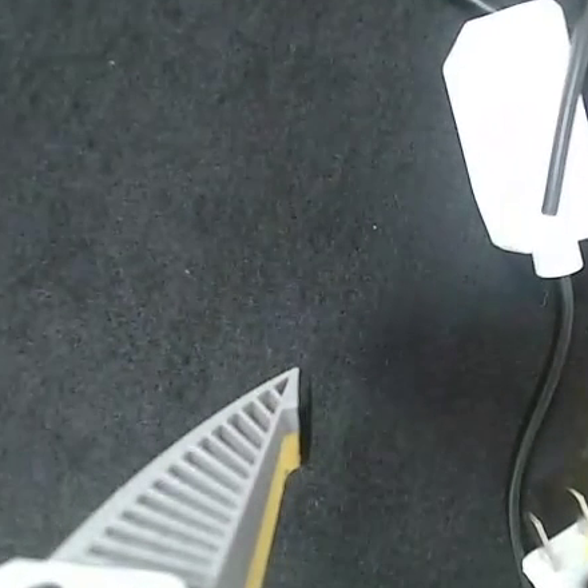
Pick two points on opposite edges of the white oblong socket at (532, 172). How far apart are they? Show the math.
Actual size ≈ 5.7 cm
Edge pixels: (496, 12), (556, 276)
Size in pixels = √((556 − 496)² + (276 − 12)²) = 271 px
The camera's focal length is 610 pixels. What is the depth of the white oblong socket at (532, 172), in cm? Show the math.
Depth = focal length × actual size / size in pixels = 610 × 5.7 / 271 = 12.8 cm
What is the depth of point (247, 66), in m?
0.150
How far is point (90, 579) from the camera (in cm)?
7.1
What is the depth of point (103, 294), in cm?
15.6
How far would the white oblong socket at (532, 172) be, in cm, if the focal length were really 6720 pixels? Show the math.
Depth = focal length × actual size / size in pixels = 6720 × 5.7 / 271 = 141.3 cm
